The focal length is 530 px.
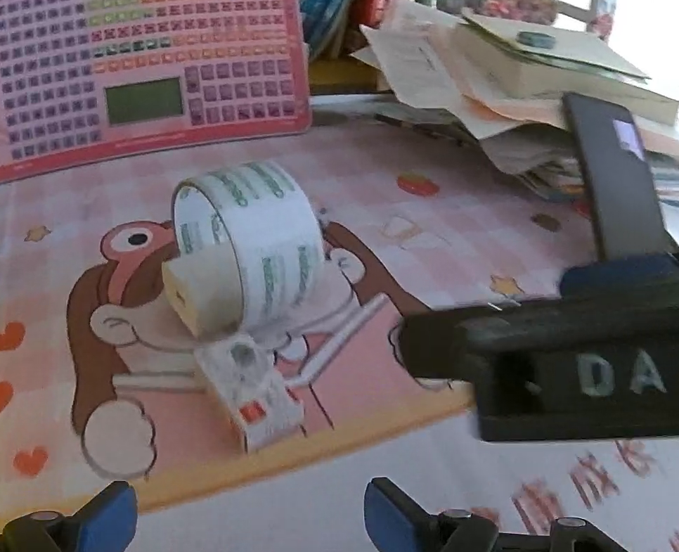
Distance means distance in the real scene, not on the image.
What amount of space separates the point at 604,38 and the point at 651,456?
0.59 m

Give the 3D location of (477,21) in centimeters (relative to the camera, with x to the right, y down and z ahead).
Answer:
(15.0, -26.6, 48.8)

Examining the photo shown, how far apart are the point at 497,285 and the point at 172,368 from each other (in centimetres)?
21.3

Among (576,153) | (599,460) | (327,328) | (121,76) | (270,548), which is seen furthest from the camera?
(121,76)

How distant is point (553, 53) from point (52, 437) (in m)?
0.49

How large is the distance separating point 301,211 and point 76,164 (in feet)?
0.94

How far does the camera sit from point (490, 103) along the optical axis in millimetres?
405

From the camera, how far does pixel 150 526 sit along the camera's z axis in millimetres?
180

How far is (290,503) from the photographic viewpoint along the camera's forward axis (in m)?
0.20

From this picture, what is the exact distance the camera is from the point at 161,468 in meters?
0.20

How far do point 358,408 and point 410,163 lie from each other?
29.2cm

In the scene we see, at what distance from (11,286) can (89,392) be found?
115 millimetres

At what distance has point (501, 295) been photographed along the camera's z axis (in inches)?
13.04

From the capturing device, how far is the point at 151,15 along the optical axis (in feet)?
1.38

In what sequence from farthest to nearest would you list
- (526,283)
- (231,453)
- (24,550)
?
(526,283) → (231,453) → (24,550)

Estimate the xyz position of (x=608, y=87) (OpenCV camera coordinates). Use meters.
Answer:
(0.253, -0.181, 0.420)

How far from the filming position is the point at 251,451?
0.22 metres

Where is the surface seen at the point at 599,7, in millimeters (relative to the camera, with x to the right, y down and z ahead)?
(352, -363, 567)

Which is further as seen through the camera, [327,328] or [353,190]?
[353,190]

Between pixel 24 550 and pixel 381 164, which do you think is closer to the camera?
pixel 24 550

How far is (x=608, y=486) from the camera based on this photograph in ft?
0.73

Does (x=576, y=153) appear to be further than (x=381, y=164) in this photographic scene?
No

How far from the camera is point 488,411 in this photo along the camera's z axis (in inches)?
3.24
